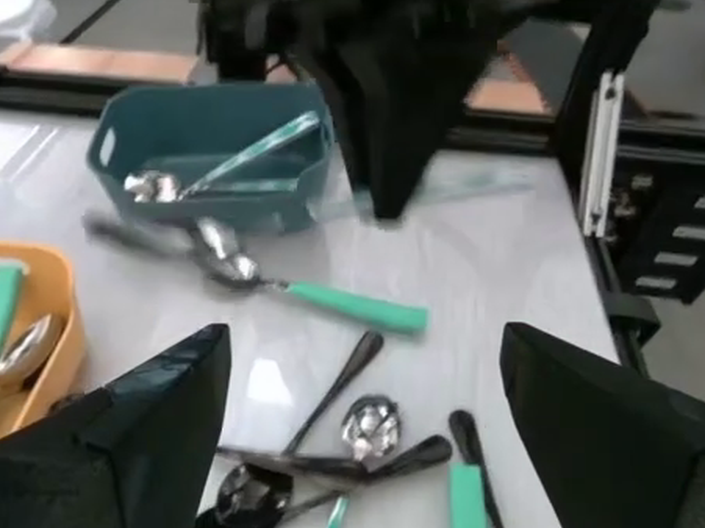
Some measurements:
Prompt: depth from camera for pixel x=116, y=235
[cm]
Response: It's 45 cm away.

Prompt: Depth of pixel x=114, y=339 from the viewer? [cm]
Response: Its depth is about 37 cm.

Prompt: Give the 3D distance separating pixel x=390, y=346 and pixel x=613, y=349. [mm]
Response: I get 167 mm.

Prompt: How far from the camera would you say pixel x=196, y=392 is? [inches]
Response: 3 in or so.

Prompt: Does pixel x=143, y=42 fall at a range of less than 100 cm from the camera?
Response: no

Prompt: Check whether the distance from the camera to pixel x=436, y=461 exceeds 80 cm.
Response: no

